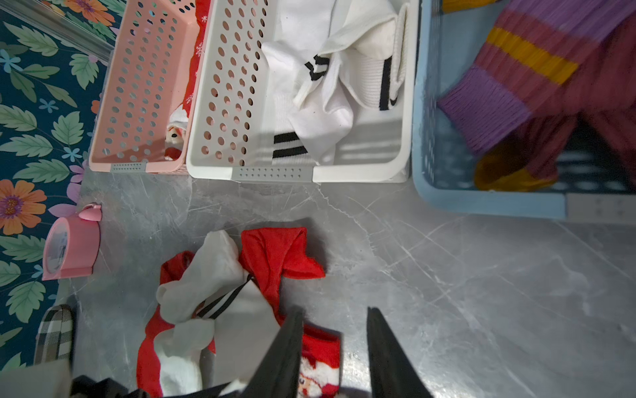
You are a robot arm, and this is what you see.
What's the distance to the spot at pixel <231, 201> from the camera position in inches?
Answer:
12.0
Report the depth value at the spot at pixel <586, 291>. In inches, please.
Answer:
6.0
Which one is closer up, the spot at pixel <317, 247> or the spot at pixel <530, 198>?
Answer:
spot at pixel <530, 198>
